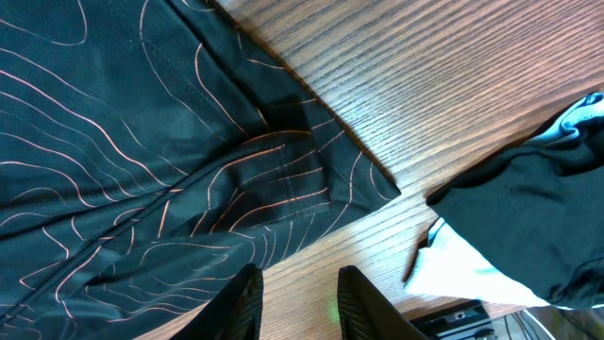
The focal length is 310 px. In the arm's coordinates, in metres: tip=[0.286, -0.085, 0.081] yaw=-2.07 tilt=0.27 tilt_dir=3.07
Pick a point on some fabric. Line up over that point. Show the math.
Fabric: pixel (183, 168)
Going straight down, the gripper lands at: (283, 146)
Gap right in the picture ~ -0.053 m
Gap up in the picture ~ -0.016 m
Picture right, in the arm's axes = (cos(yaw), sin(yaw)) = (cos(-2.07), sin(-2.07)) = (-0.479, -0.878)
Picture up, in the arm's axes = (-sin(yaw), cos(yaw)) = (0.878, -0.479)
Move = gap right * picture right + gap up * picture up = -0.053 * (-0.479, -0.878) + (-0.016) * (0.878, -0.479) = (0.011, 0.054) m
Goal = tip + move = (0.286, -0.085) + (0.011, 0.054) = (0.297, -0.031) m
Length of the move = sqrt(0.011**2 + 0.054**2) = 0.055 m
Lined up before the move (within 0.02 m)? 0.055 >= 0.02, so no
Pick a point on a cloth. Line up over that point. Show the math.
Cloth: pixel (481, 283)
Going straight down, the gripper lands at: (283, 146)
Gap right in the picture ~ 0.173 m
Gap up in the picture ~ -0.162 m
Picture right, in the arm's axes = (cos(yaw), sin(yaw)) = (cos(-2.07), sin(-2.07)) = (-0.479, -0.878)
Picture up, in the arm's axes = (-sin(yaw), cos(yaw)) = (0.878, -0.479)
Move = gap right * picture right + gap up * picture up = 0.173 * (-0.479, -0.878) + (-0.162) * (0.878, -0.479) = (-0.225, -0.074) m
Goal = tip + move = (0.286, -0.085) + (-0.225, -0.074) = (0.061, -0.159) m
Length of the move = sqrt((-0.225)**2 + (-0.074)**2) = 0.237 m
Lined up before the move (within 0.02 m)? 0.237 >= 0.02, so no
